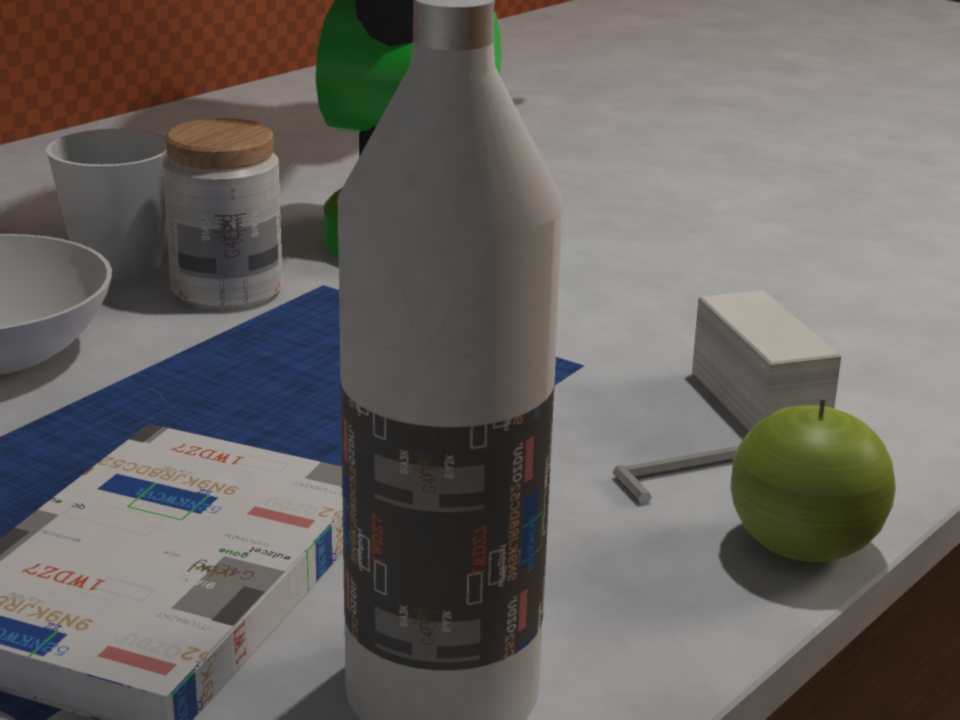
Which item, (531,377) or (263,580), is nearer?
(531,377)

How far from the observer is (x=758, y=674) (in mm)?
725

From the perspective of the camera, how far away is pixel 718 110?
156.5 centimetres

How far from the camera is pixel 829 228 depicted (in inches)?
49.81

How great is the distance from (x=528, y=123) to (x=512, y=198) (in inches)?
37.15

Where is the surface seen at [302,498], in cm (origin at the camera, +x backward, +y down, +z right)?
(-81.1, 7.2, -9.2)

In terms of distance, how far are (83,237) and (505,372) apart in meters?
0.60

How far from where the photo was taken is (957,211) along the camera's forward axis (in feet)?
4.30

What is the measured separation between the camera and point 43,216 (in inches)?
49.12

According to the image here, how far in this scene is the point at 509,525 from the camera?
2.085 ft

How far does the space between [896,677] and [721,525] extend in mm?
1203

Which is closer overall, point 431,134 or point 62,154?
point 431,134

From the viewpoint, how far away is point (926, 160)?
1.43 metres

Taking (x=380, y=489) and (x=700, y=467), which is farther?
(x=700, y=467)

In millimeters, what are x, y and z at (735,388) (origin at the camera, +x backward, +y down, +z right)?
(-952, 17, 155)

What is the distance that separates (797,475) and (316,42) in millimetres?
1041

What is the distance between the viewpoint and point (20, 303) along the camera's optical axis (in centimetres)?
106.0
